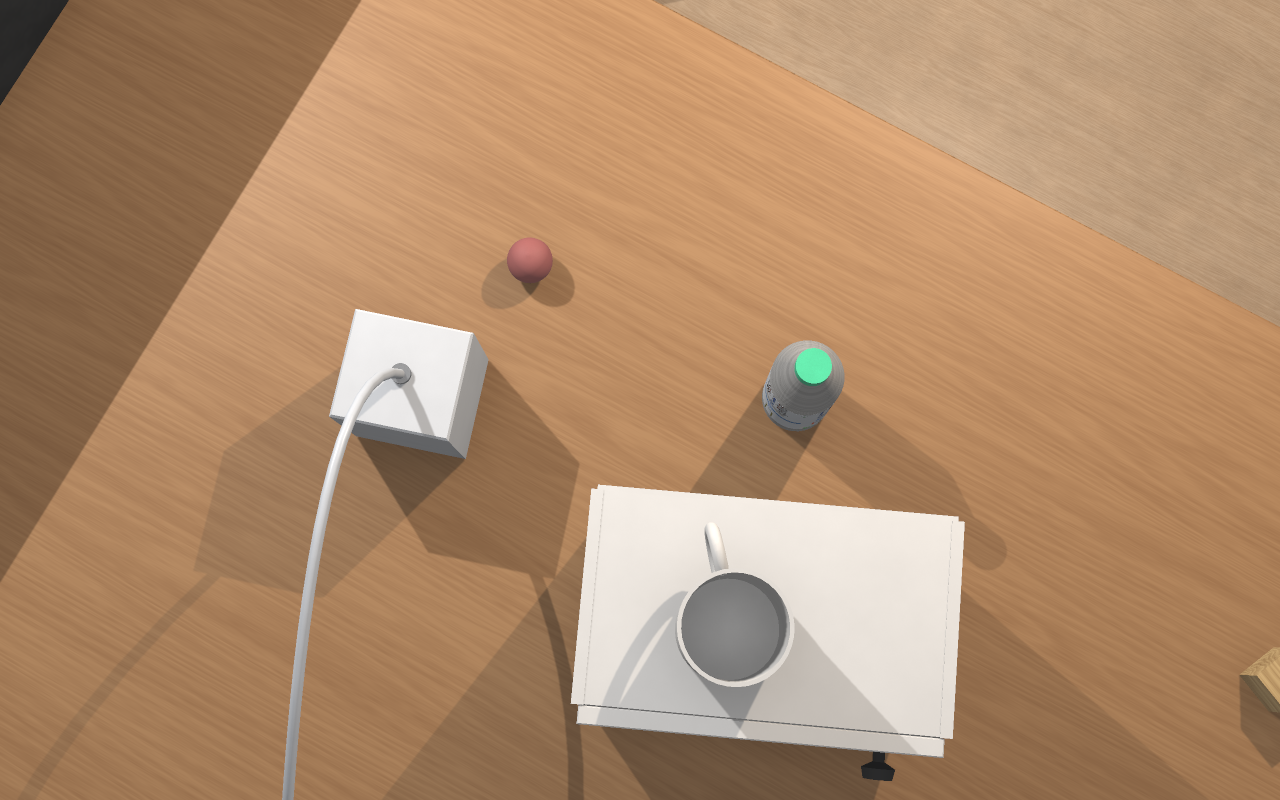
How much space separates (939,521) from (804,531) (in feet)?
0.337

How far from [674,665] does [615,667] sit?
4.4 centimetres

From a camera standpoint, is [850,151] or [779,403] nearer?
[779,403]

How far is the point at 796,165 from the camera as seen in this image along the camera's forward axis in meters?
1.455

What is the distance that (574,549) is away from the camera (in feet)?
4.581

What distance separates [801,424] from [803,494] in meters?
0.073

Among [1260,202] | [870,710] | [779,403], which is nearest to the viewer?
[870,710]

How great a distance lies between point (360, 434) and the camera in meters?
1.388

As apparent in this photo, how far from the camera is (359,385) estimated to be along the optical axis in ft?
4.254

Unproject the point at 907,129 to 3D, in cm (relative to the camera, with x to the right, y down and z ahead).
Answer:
(38.1, -38.6, 216.0)

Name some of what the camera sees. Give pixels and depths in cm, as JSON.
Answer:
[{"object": "ball", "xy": [529, 260], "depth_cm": 139.8}]

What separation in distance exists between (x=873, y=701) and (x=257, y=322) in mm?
685

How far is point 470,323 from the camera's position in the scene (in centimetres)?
143.2

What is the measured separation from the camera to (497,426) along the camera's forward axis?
4.644 ft

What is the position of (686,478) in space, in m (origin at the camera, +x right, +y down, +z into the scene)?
(0.043, 0.073, 1.406)

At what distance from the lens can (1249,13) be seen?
218.4 centimetres

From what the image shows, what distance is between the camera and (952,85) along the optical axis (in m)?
2.170

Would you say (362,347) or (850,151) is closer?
(362,347)
